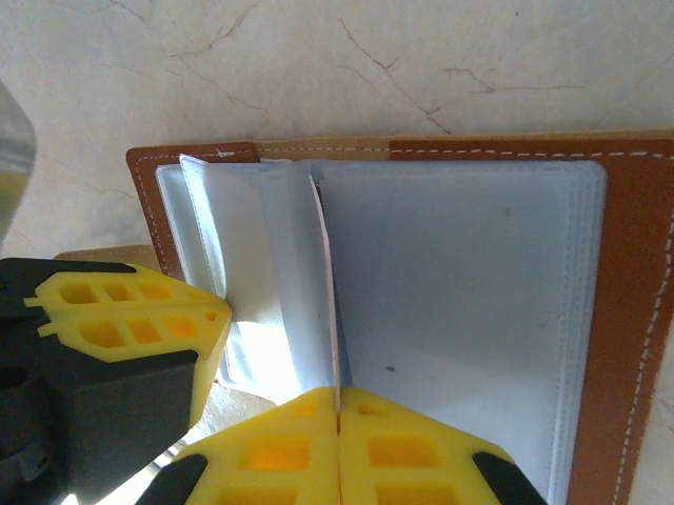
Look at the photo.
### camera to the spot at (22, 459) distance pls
The depth is 9.5 cm.

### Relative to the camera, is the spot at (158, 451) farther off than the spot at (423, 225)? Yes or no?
yes

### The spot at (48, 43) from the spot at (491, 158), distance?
That's roughly 17.0 cm.

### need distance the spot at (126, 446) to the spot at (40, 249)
Approximately 17.4 cm.

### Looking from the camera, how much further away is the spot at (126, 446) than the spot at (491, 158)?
Around 2.3 cm deeper.

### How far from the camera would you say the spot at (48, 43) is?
15.8 cm, roughly.

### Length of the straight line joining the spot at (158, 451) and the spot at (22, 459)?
It's about 4.0 cm.

